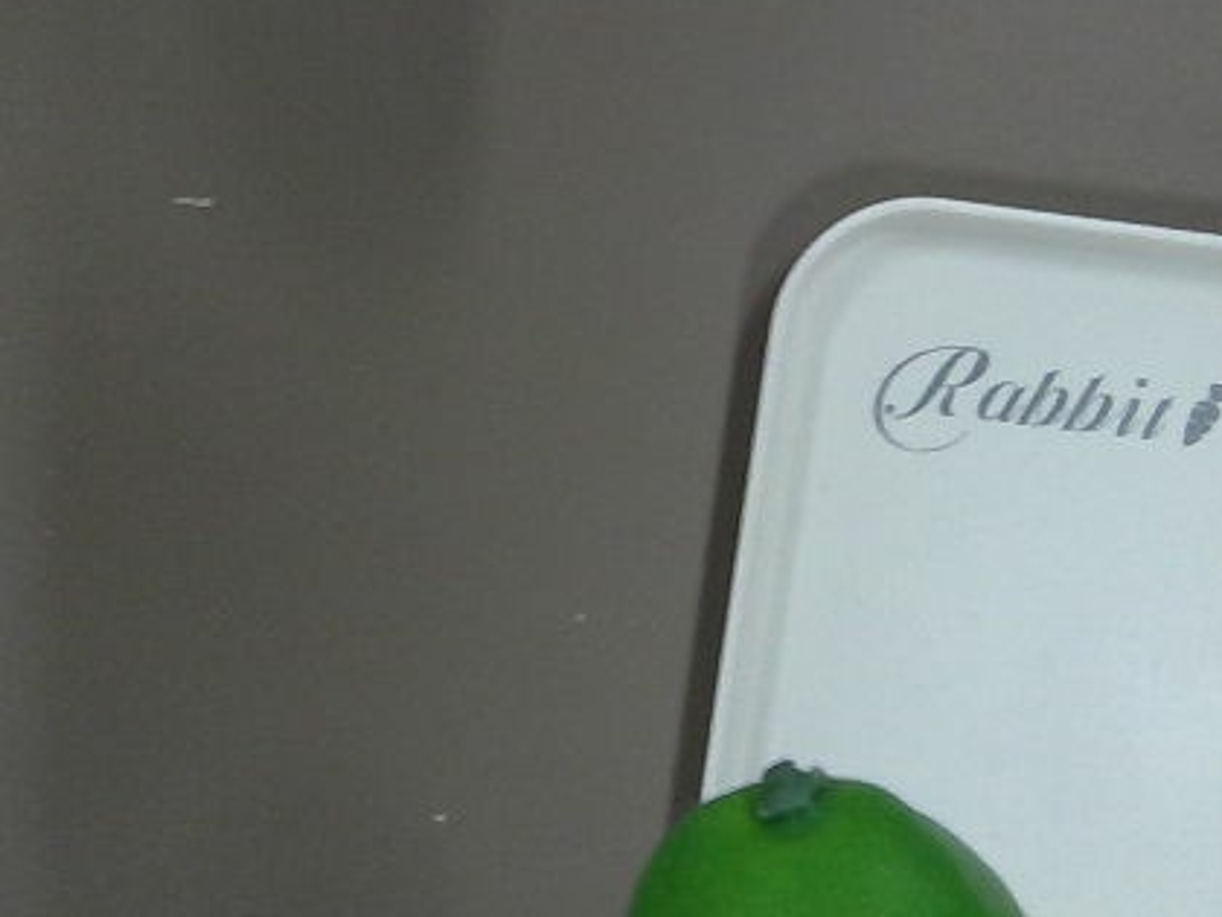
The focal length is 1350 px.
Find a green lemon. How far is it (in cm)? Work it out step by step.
Position in the image: (807, 892)
Edges: (638, 886), (1002, 886)
Size in pixels = 1002 − 638 = 364 px
Physical size ≈ 4.0 cm
Depth = focal length × physical size / size in pixels = 1350 × 4.0 / 364 = 14.8 cm
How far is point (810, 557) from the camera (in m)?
0.34
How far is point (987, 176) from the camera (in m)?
0.33
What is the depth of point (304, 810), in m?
0.34
